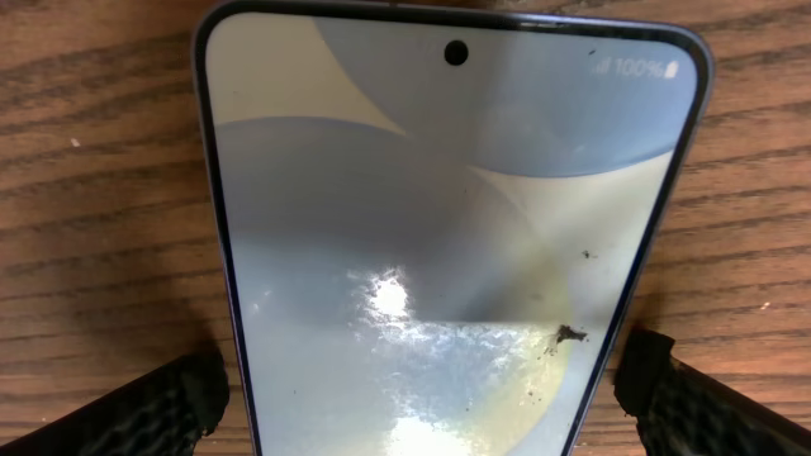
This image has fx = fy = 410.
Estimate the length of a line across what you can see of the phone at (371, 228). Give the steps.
True span ≈ 8.0 cm
Edge pixels: (218, 228), (654, 228)
Apparent span = 654 - 218 = 436 px
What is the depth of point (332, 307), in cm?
8.2
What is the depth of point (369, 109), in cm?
6.4
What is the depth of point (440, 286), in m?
0.08
